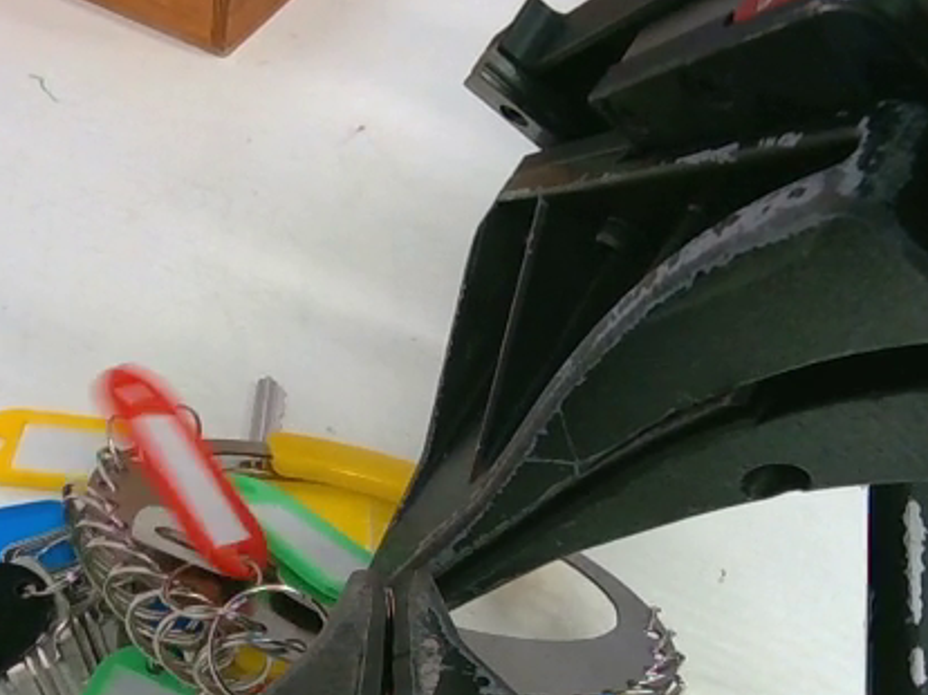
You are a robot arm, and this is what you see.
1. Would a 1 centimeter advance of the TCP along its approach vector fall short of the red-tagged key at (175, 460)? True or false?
True.
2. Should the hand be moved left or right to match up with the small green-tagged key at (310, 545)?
left
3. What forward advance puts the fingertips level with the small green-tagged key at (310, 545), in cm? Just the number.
2.7
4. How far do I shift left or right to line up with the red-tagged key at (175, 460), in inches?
1.7 to the left
